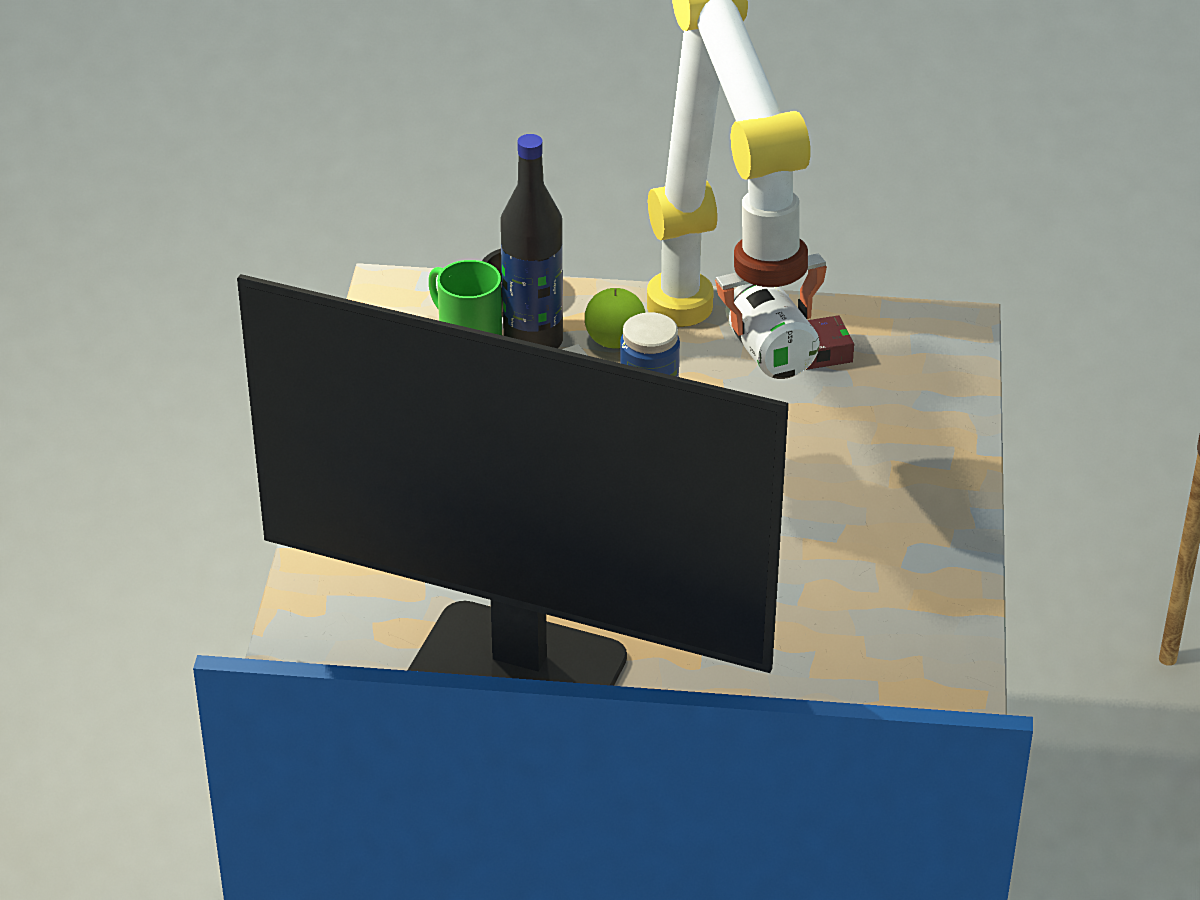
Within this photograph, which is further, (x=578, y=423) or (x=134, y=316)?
(x=134, y=316)

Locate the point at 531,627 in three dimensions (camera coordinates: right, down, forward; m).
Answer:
(-0.075, 0.193, 2.982)

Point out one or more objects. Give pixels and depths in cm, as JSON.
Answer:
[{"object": "mug", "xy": [468, 295], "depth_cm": 348.1}, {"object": "monitor", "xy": [517, 485], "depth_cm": 283.9}]

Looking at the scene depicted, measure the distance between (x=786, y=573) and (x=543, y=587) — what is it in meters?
0.363

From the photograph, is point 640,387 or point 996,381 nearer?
point 640,387

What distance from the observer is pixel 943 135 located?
539.0cm

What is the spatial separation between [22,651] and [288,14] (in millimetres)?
1903

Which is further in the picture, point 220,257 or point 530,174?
point 220,257

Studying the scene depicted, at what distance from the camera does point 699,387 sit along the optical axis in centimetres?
266.7

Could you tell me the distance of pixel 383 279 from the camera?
358.3 centimetres

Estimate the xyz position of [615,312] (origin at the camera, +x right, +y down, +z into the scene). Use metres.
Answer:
(0.019, -0.172, 3.425)

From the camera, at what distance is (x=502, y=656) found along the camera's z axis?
302.8 centimetres

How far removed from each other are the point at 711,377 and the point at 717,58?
0.487 meters

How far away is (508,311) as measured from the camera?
11.263 feet

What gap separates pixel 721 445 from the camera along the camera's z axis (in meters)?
2.704

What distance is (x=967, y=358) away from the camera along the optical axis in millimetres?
3460

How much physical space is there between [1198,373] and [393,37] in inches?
72.56

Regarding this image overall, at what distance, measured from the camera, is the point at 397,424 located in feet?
9.340
